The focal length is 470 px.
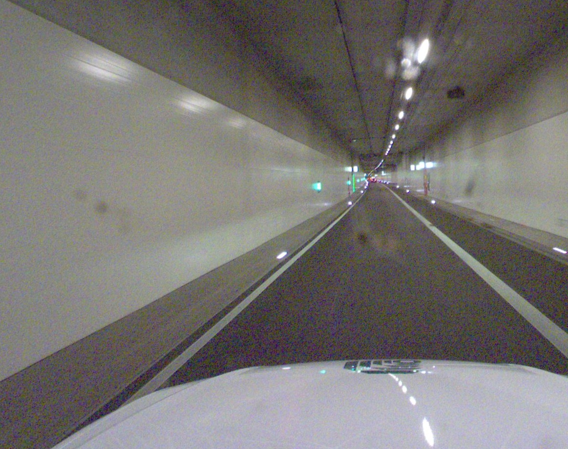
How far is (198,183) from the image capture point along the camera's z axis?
816 centimetres

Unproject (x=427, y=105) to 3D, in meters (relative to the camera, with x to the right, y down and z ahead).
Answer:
(6.91, -5.60, 21.41)

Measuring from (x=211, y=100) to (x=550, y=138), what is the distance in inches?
336

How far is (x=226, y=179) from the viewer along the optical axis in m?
9.53

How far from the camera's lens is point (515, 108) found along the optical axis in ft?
45.4

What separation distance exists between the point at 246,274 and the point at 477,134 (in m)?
15.9

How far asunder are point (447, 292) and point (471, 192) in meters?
17.7

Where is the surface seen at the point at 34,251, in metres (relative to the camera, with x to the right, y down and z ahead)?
(-2.06, 0.20, 4.60)

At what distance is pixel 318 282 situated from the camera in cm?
737

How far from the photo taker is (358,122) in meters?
27.4

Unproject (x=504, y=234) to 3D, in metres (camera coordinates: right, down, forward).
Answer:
(5.93, 0.30, 11.89)

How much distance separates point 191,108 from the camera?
7.90 m

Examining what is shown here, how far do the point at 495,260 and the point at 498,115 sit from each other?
9.93 metres

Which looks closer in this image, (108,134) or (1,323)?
(1,323)

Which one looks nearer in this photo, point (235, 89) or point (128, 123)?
point (128, 123)

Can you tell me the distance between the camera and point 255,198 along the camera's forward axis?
37.7 feet

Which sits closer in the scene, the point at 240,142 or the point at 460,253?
the point at 460,253

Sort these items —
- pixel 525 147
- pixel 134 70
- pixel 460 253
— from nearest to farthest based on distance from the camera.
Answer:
pixel 134 70
pixel 460 253
pixel 525 147

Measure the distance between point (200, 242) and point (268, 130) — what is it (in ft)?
18.7

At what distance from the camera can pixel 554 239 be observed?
10.1 m

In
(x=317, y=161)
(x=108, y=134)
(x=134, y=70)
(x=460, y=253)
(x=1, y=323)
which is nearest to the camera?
(x=1, y=323)

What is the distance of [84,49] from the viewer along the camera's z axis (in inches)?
207

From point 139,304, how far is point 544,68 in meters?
11.0
